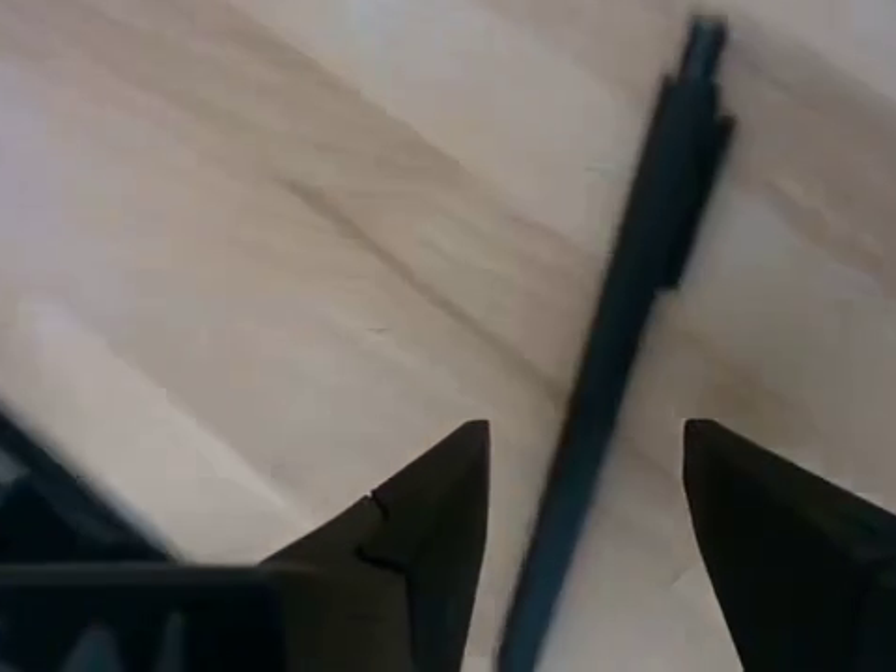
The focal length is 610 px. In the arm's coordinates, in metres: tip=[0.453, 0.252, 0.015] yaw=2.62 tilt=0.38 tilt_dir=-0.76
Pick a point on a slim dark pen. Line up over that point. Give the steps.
Slim dark pen: at (628, 297)
Going straight down, the gripper lands at: (596, 425)
Error right in the picture ≈ 0.005 m
Error up in the picture ≈ 0.026 m
Picture right, in the arm's axes = (cos(yaw), sin(yaw)) = (cos(2.62), sin(2.62)) = (-0.867, 0.498)
Picture up, in the arm's axes = (-sin(yaw), cos(yaw)) = (-0.498, -0.867)
Move = error right × picture right + error up × picture up = 0.005 × (-0.867, 0.498) + 0.026 × (-0.498, -0.867) = (-0.017, -0.020) m
New position = tip + move = (0.453, 0.252) + (-0.017, -0.020) = (0.436, 0.232) m
Length of the move = √((-0.017)² + (-0.020)²) = 0.026 m
Lined up already (within 0.02 m)? 0.026 ≥ 0.02, so no
